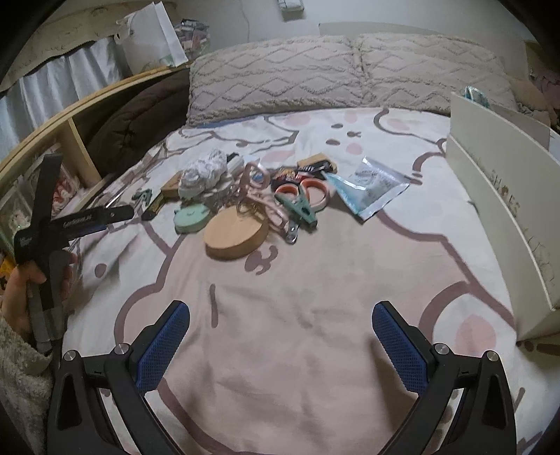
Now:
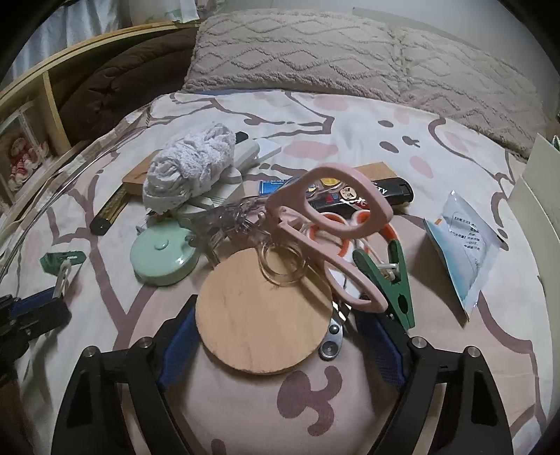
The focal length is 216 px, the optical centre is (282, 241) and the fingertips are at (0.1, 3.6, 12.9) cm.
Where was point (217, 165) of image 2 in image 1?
[217, 171]
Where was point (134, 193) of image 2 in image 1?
[169, 196]
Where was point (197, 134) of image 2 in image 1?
[205, 156]
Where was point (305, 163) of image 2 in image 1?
[272, 165]
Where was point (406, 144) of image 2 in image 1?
[349, 136]
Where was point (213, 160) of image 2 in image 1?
[215, 168]
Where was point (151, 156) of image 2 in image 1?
[176, 174]
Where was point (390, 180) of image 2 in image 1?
[319, 162]
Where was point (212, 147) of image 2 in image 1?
[214, 162]
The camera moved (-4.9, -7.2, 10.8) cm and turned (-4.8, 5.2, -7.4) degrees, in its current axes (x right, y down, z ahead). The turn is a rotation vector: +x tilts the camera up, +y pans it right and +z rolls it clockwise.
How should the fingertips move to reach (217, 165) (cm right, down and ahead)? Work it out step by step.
Match in image 1: (217, 171)
Lens distortion: too large to triangulate
Depth ≈ 13.8 cm
Right of the camera ≈ -4.5 cm
Down from the camera ≈ -5.2 cm
From the fingertips = (right, down, depth) − fingertips = (-4.5, -5.2, 13.8) − (0.1, 3.6, 12.9) = (-4.6, -8.8, 0.9) cm
Between the fingers? no
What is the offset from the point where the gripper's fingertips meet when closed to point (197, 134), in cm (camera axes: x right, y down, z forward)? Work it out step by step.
Match in image 1: (205, 156)
Lens distortion: too large to triangulate
Depth ≈ 13.7 cm
Right of the camera ≈ -6.2 cm
Down from the camera ≈ -7.9 cm
From the fingertips = (right, down, depth) − fingertips = (-6.2, -7.9, 13.7) − (0.1, 3.6, 12.9) = (-6.3, -11.5, 0.8) cm
Between the fingers? no
